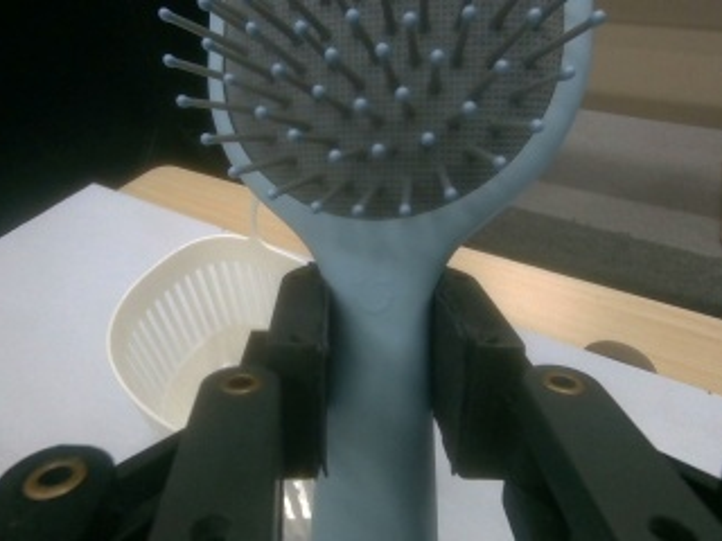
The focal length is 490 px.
The distance from the camera to the spot at column 526, row 210 comes out to 67.9in.
Seen from the camera, the spot at column 529, row 411 lies at a depth of 2.7in.
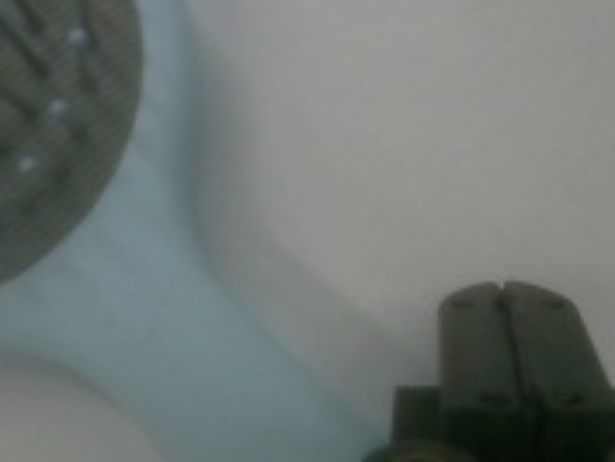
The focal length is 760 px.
The distance from the camera to the spot at column 5, row 237 comes out to 4.3in.
Seen from the camera, the spot at column 241, row 43 lies at a depth of 5.4in.
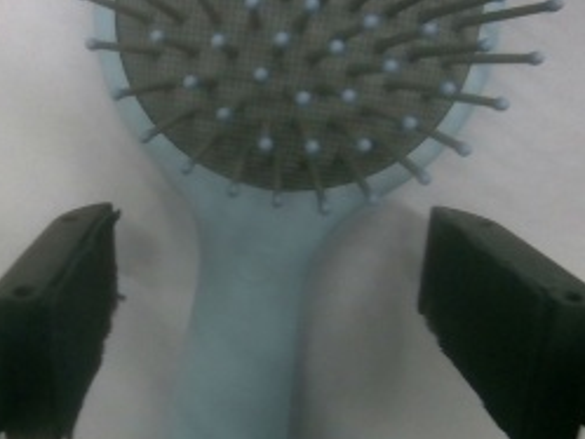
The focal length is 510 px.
The distance from the camera to the spot at column 128, row 83 comes out to 3.2in.
Seen from the camera, the spot at column 581, row 134 lies at a depth of 4.7in.
